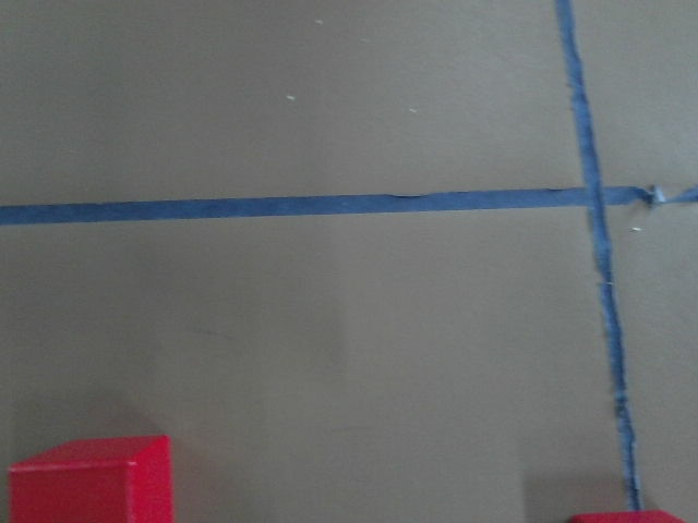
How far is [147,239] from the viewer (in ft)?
0.866

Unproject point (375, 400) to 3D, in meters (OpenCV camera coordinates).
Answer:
(0.013, 0.069, 0.258)

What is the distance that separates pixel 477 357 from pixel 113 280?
19.1 centimetres

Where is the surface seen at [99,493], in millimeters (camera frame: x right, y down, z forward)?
(-99, 91, 201)

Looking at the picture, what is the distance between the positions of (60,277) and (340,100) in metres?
0.174

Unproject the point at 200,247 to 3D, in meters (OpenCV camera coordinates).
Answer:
(-0.078, -0.009, 0.265)

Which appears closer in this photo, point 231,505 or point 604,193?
point 231,505

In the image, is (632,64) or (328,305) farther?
(632,64)

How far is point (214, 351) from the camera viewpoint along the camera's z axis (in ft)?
0.847

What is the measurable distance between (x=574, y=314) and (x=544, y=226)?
0.049 metres

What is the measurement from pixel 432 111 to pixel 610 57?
0.357ft

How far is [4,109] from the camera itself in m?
0.270

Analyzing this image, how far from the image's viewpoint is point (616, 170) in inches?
11.01

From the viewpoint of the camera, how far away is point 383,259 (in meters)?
0.268

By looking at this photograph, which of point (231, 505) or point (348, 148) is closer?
point (231, 505)

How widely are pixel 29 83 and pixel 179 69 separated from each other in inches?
3.16

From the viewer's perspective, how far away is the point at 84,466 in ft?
0.667

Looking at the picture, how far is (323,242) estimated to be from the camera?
0.268 metres

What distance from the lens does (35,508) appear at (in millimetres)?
200

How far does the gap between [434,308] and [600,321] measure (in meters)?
0.088

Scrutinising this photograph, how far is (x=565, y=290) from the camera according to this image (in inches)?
10.61
